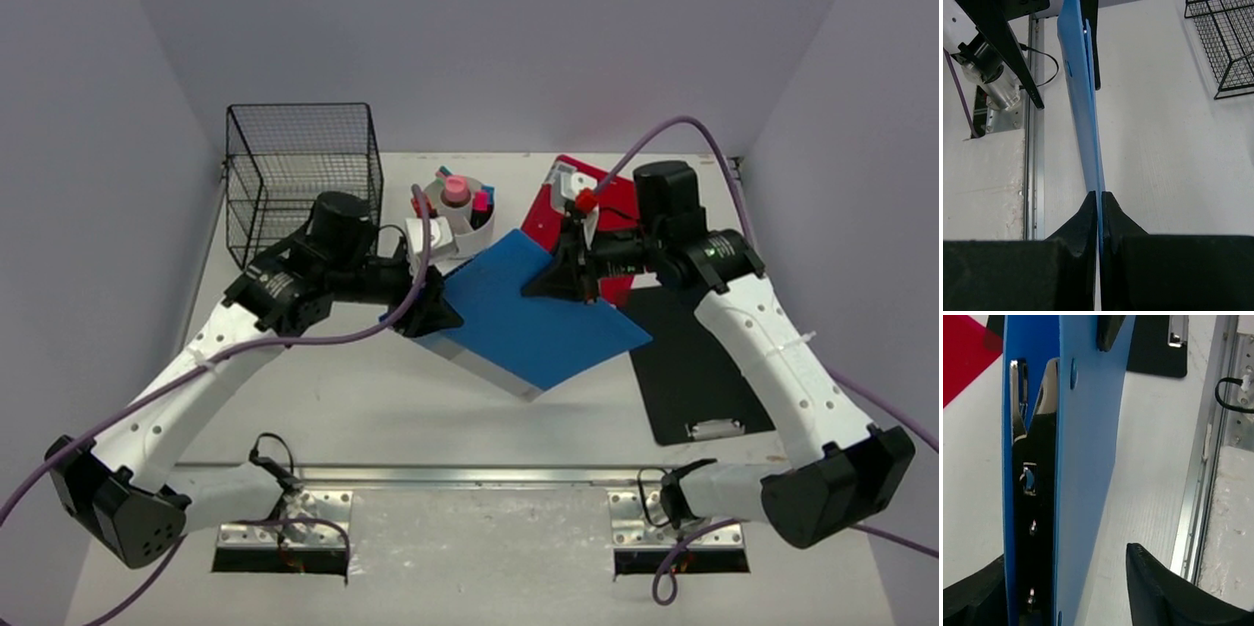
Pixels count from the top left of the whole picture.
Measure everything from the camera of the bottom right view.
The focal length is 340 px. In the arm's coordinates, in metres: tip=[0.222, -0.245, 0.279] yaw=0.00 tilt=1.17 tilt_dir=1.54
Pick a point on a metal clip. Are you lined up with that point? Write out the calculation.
Metal clip: at (1028, 518)
Where the gripper would land, going straight down: (1069, 591)
Error right in the picture: about -0.016 m
Error up in the picture: about -0.002 m
Picture right, in the arm's axes = (cos(yaw), sin(yaw)) = (cos(0.00), sin(0.00)) = (1.000, 0.000)
Picture up, in the arm's axes = (-sin(yaw), cos(yaw)) = (0.000, 1.000)
Move = error right * picture right + error up * picture up = -0.016 * (1.000, 0.000) + (-0.002) * (0.000, 1.000) = (-0.016, -0.002) m
New position = tip + move = (0.222, -0.245) + (-0.016, -0.002) = (0.206, -0.247) m
Length of the move = sqrt((-0.016)^2 + (-0.002)^2) = 0.016 m
Lined up (within 0.02 m)? 0.016 < 0.02, so yes
